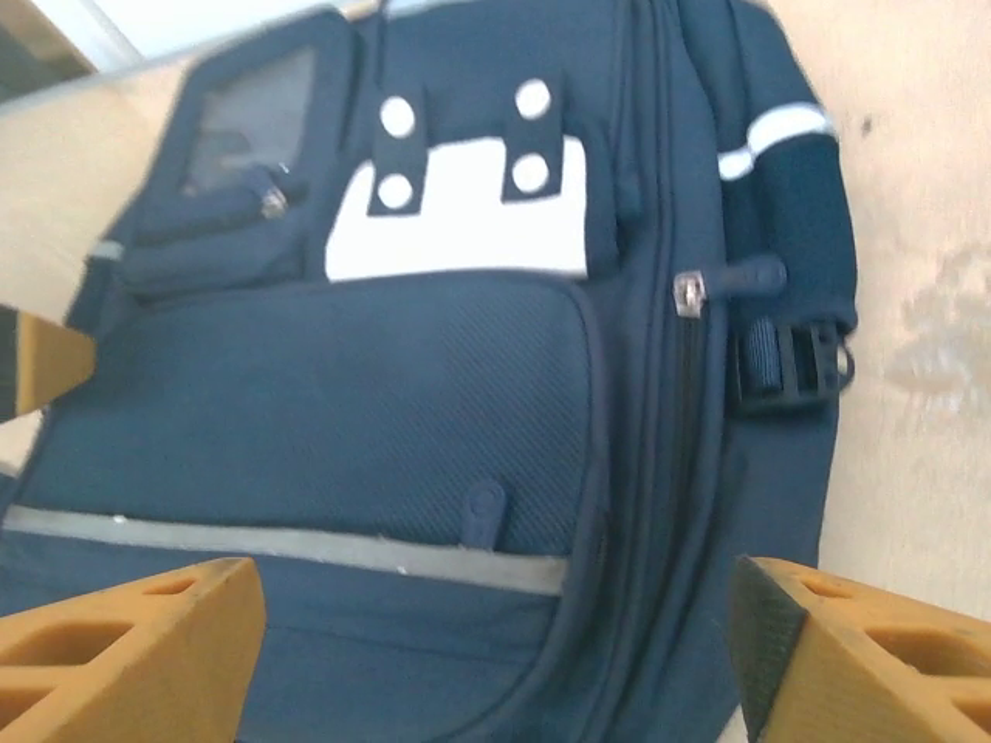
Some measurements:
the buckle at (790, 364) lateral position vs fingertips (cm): right by 10
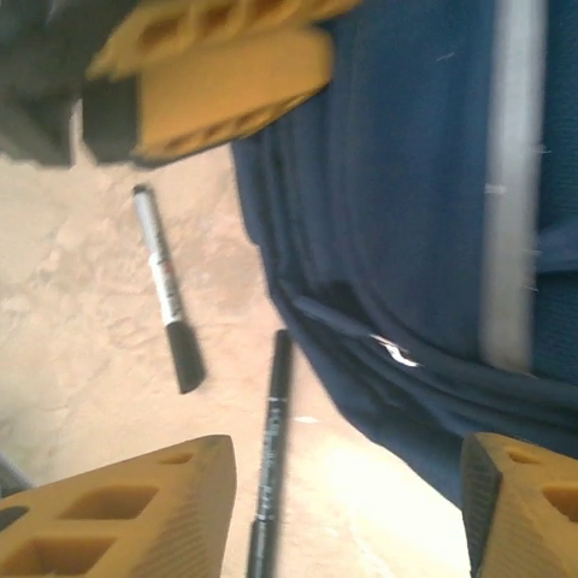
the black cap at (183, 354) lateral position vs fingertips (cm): left by 10
